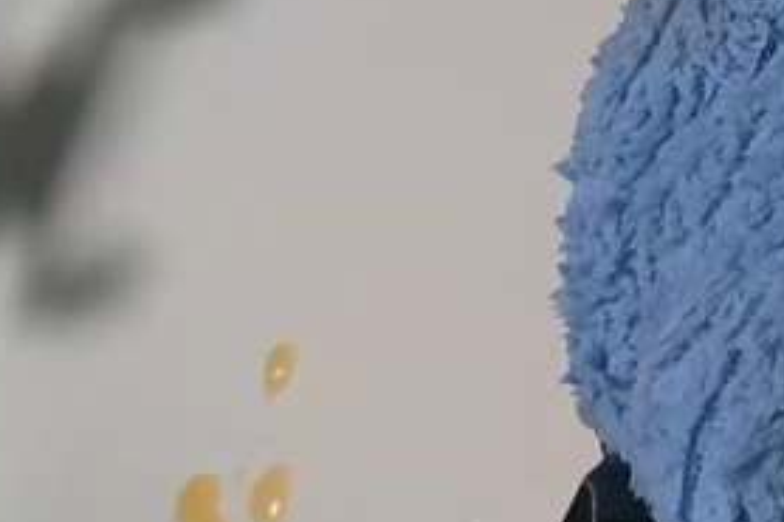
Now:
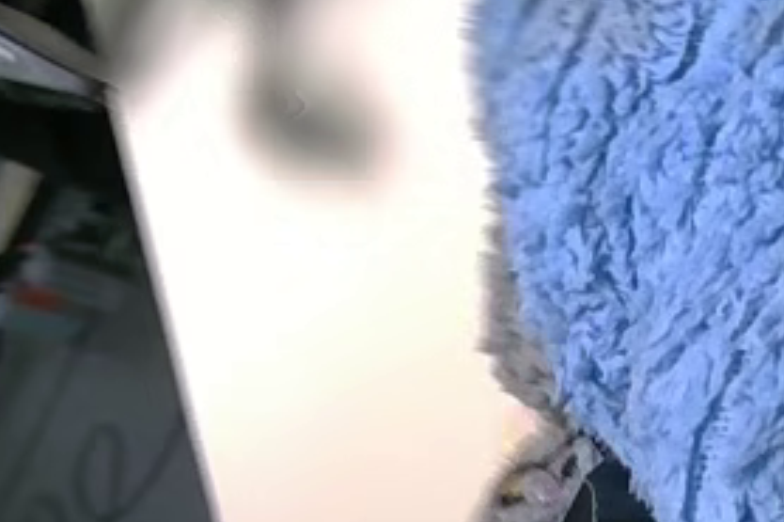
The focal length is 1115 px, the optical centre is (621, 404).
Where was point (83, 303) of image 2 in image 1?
out of view
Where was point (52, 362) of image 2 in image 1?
out of view
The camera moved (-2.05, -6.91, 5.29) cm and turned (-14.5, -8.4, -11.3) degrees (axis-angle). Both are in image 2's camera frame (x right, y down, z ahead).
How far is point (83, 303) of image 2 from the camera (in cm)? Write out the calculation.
Same point in image 1: out of view, so can't triangulate
Depth ≈ 215.3 cm
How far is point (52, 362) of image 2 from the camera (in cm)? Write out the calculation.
Same point in image 1: out of view, so can't triangulate
Depth ≈ 225.7 cm
